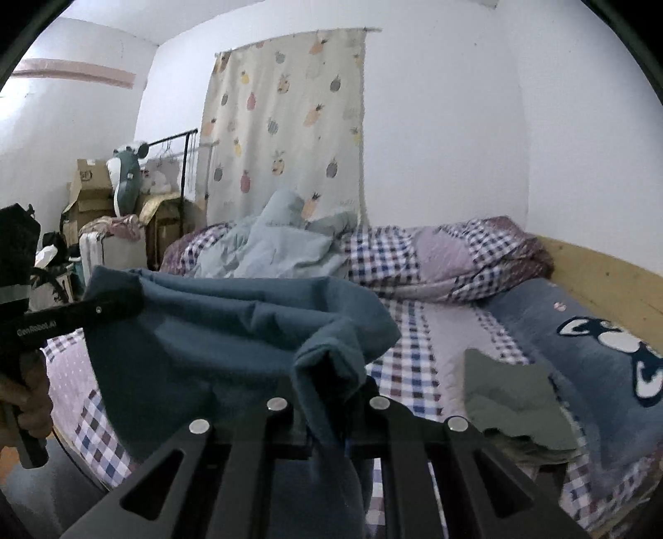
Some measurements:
<question>how far the point at (150, 184) from the folded grey-green garment at (514, 394)
[centimetres] Round it. Answer in JSON.</question>
<answer>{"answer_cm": 223}</answer>
<question>How much further from the camera does the checked duvet roll at (448, 257) appear to be than the folded grey-green garment at (514, 394) (centimetres)? Round it. Answer in JSON.</question>
<answer>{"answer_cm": 56}</answer>
<question>Please verify whether the lens is less than 40 cm from the bed at (414, 357). Answer in JSON.</question>
<answer>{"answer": false}</answer>
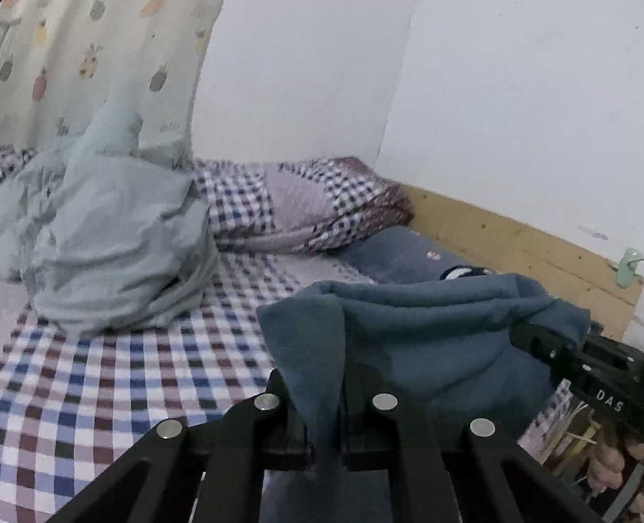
<question>how far the point at (169, 142) from the point at (195, 143)
[centimetres] Round it. Answer in JSON.</question>
<answer>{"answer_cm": 42}</answer>
<question>Please verify whether the lens is less than 100 cm from the rumpled pale blue quilt at (103, 232). Answer in JSON.</question>
<answer>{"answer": true}</answer>
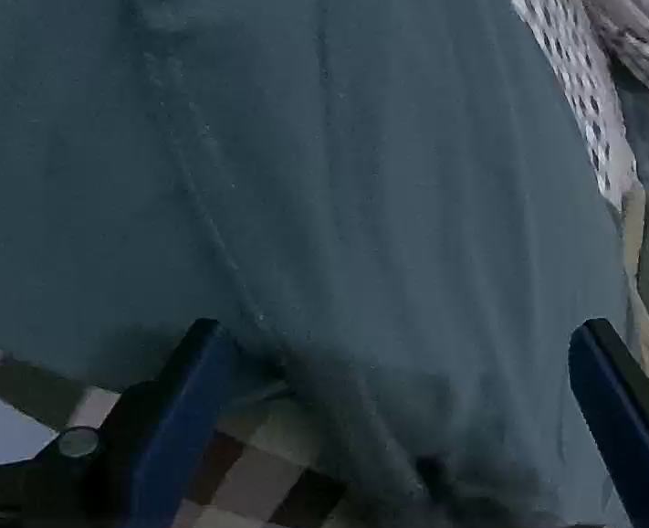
<question>how far the point at (29, 154) from the teal garment at (243, 93)
[centimetres] Round it. Answer in JSON.</question>
<answer>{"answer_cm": 5}</answer>
<question>Please verify whether the lens is less than 9 cm from the teal garment at (243, 93). Answer in JSON.</question>
<answer>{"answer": false}</answer>
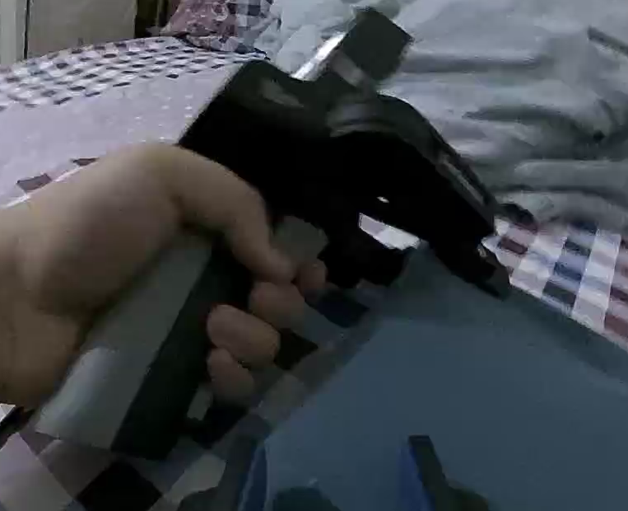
<question>how far the grey handle at (146, 358) from the point at (447, 92)
[centimetres] Round it. Answer in JSON.</question>
<answer>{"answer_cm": 39}</answer>
<question>Please verify whether the lens is less than 9.9 cm from the grey handle at (146, 358). Answer in JSON.</question>
<answer>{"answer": false}</answer>
